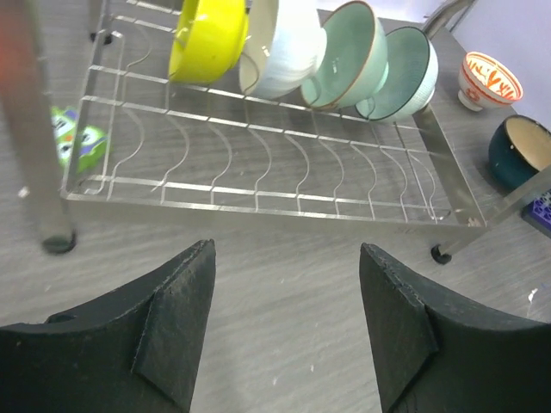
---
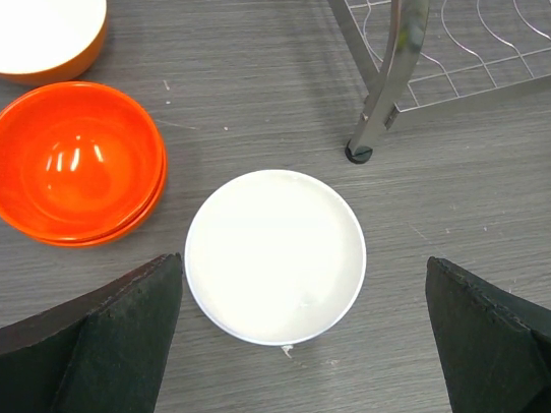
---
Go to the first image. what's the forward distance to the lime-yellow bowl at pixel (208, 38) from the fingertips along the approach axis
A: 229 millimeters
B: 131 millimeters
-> A: 229 millimeters
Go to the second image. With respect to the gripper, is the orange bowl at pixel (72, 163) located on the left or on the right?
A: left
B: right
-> A: left
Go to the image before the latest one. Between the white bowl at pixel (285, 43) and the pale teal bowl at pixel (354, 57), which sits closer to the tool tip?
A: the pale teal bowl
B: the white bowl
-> B: the white bowl
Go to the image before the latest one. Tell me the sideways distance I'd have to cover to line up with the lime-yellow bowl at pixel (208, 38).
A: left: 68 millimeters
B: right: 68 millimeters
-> A: left: 68 millimeters
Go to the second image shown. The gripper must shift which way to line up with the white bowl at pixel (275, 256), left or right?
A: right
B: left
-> B: left
